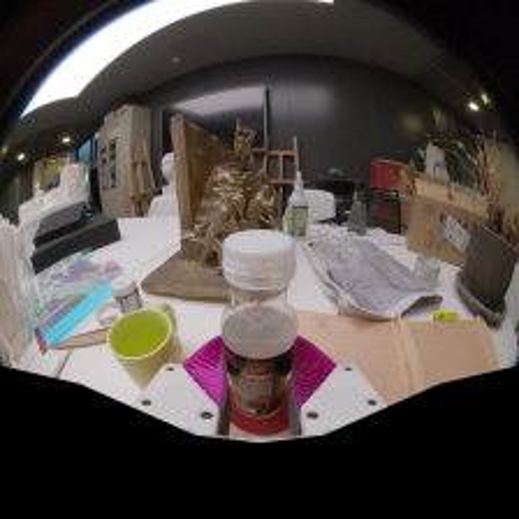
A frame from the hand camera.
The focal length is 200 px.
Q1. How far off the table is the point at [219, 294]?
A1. Roughly 2.5 centimetres

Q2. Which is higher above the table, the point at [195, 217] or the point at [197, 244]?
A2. The point at [195, 217]

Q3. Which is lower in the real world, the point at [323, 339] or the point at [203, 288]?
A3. The point at [323, 339]

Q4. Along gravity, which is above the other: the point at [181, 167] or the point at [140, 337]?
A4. The point at [181, 167]

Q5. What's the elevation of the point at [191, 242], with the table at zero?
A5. Roughly 7.6 centimetres

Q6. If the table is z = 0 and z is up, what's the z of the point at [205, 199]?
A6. Roughly 16.3 centimetres

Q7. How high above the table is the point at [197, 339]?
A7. Roughly 0.0 centimetres

